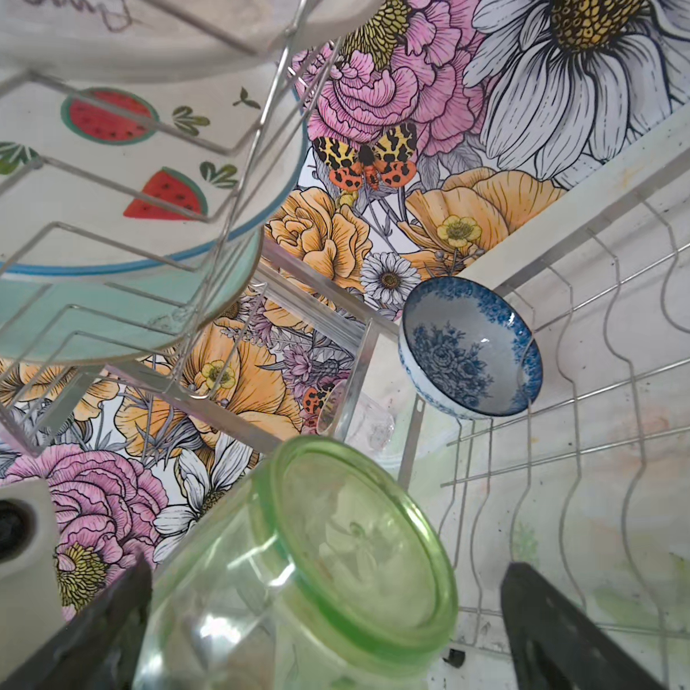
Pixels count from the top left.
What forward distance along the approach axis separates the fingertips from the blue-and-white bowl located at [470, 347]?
Something like 25.2 centimeters.
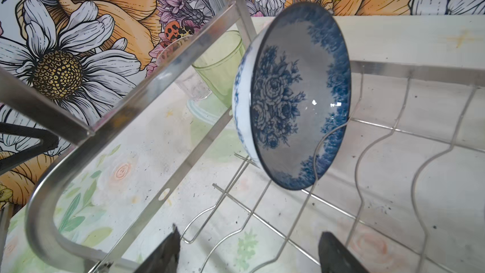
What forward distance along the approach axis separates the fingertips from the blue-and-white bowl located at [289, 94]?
Something like 11.8 centimeters.
